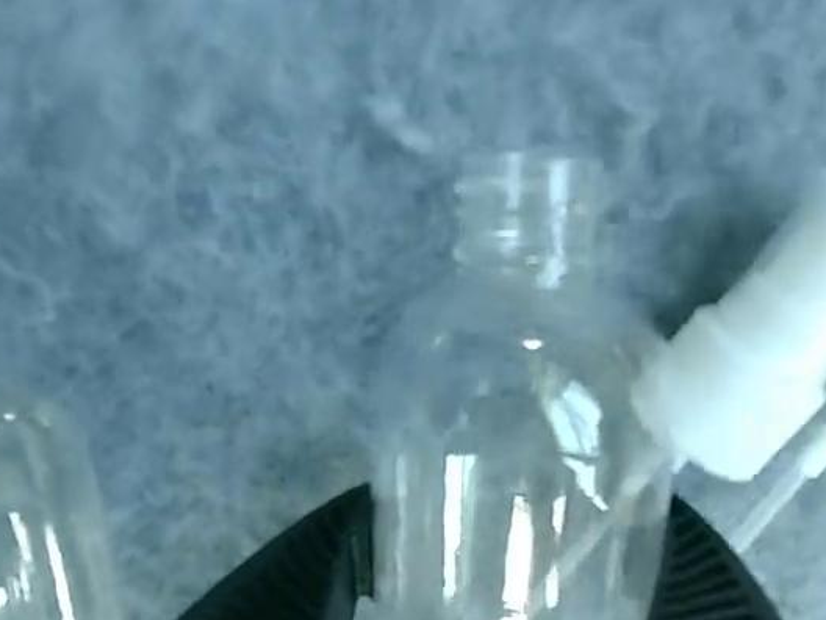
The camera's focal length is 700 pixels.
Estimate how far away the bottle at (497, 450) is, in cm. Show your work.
True size ≈ 4.5 cm
Opposite edges: (374, 450), (660, 450)
Size in the image = 660 - 374 = 286 px
Depth = focal length · true size / size in the image = 700 · 4.5 / 286 = 11.0 cm
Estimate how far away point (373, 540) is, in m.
0.117
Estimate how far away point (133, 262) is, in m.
0.112
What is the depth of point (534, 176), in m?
0.106
